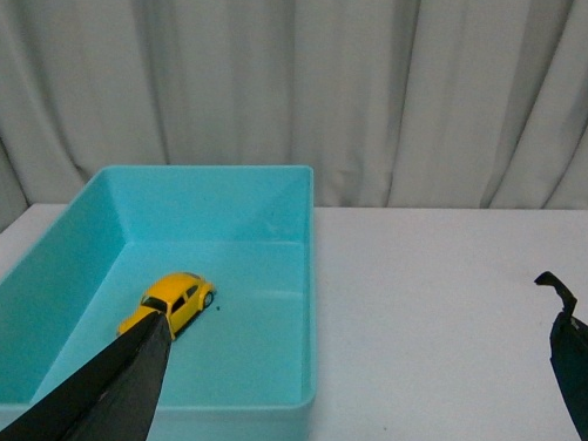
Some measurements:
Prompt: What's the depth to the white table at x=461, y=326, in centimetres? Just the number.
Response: 45.7

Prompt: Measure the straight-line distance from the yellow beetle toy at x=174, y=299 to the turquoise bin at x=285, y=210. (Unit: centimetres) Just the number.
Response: 18.9

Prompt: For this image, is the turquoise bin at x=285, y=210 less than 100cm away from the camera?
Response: yes

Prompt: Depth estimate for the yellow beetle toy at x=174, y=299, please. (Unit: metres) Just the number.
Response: 0.417

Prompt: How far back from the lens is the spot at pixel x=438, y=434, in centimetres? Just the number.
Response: 35.9

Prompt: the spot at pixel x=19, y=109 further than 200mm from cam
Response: yes

